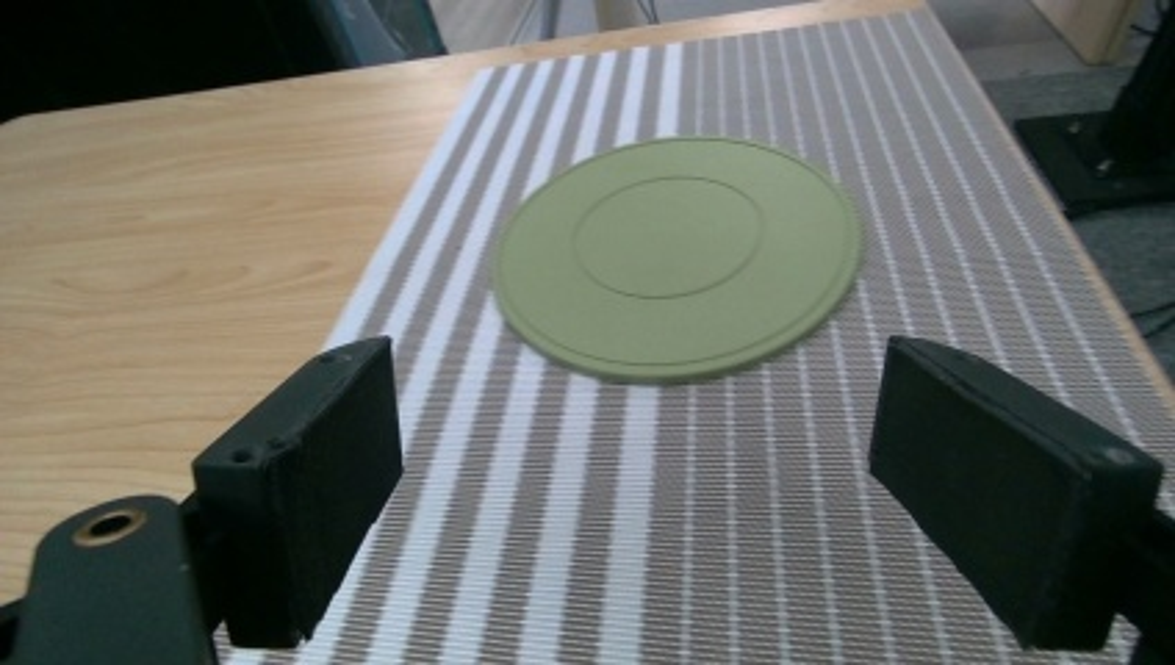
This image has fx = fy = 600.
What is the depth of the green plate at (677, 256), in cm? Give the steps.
Physical size ≈ 15.5 cm
Opposite edges: (497, 260), (860, 260)
Size in pixels = 860 - 497 = 363 px
Depth = focal length · physical size / size in pixels = 600 · 15.5 / 363 = 25.6 cm
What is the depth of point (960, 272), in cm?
22.8
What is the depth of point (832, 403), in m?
0.201
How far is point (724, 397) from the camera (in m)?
0.211
